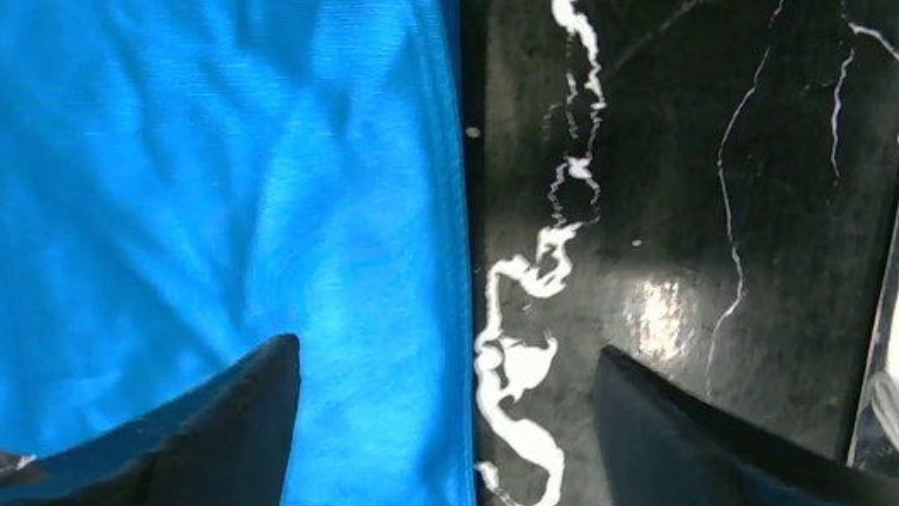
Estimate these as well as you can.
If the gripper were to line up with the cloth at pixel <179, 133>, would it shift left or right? left
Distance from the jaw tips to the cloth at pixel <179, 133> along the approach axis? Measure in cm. roughly 7.7 cm
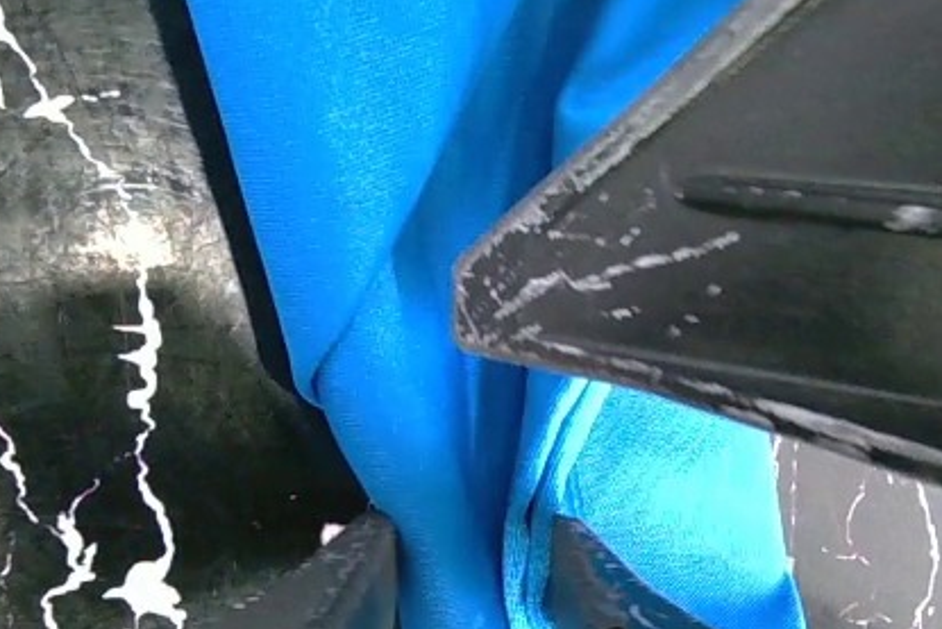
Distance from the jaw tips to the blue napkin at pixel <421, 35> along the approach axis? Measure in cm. roughly 3.9 cm
